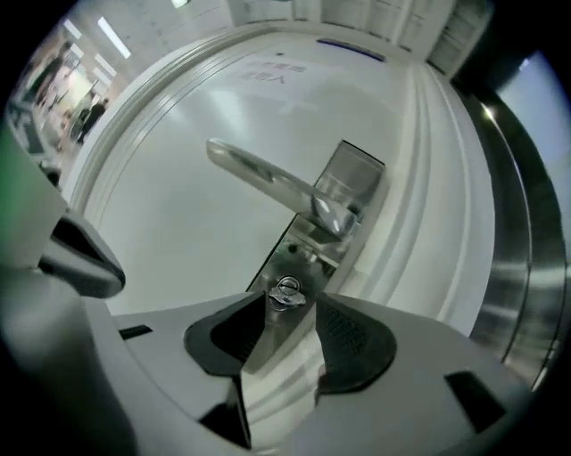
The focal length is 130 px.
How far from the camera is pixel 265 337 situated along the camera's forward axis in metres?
0.123

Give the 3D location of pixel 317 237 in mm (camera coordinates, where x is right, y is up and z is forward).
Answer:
(31, -10, 135)

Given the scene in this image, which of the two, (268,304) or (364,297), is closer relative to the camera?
(364,297)

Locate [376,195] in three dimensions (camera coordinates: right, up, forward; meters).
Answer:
(0.110, 0.040, 0.144)

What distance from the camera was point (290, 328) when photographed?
0.124m

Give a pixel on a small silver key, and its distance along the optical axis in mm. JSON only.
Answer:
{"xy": [287, 293], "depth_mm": 127}

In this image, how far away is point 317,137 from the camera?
167 mm

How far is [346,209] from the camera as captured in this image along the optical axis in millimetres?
88

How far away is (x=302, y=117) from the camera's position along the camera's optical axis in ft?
0.573

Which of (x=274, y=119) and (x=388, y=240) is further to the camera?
(x=274, y=119)

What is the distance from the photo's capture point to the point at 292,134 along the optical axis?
170mm

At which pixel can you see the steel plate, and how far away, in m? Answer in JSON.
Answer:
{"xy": [309, 250], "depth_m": 0.134}

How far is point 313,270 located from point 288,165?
0.128 meters

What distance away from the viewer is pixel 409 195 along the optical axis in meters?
0.119

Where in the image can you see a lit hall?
[86,110]

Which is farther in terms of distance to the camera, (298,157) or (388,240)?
(298,157)

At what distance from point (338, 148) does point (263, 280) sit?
190mm

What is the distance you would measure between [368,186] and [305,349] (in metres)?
0.197

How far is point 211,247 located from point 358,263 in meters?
0.168

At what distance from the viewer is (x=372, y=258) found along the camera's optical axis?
0.119 m
